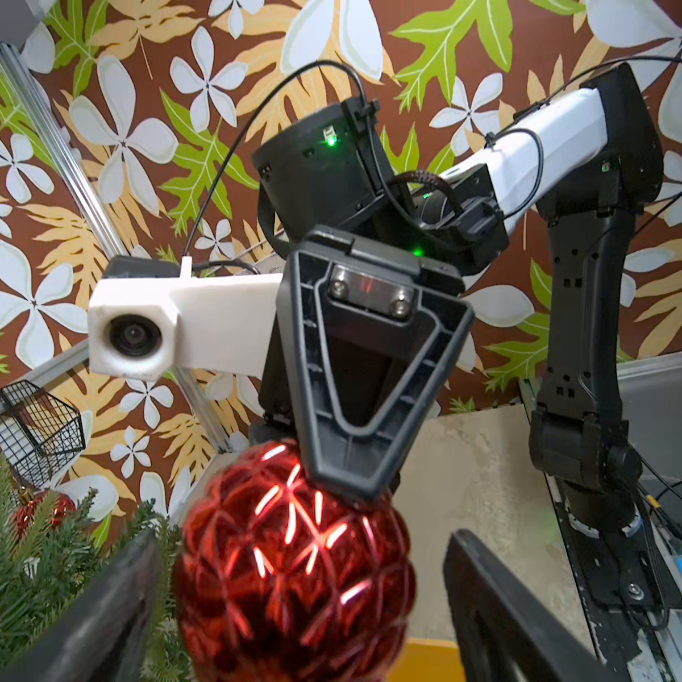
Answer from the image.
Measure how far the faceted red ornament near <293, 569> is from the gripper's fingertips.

I estimate 1.9 centimetres.

